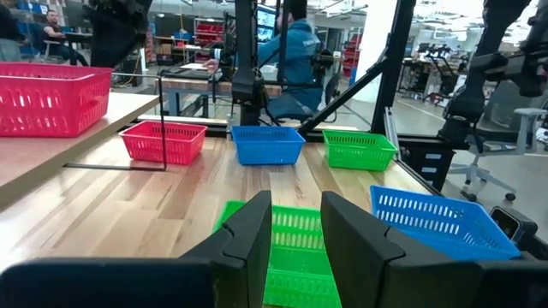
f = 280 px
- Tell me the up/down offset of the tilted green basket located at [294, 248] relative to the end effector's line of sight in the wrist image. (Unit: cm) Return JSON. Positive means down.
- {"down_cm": 18.3}
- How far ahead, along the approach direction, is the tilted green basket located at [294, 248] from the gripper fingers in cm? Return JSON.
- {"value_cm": 20.6}
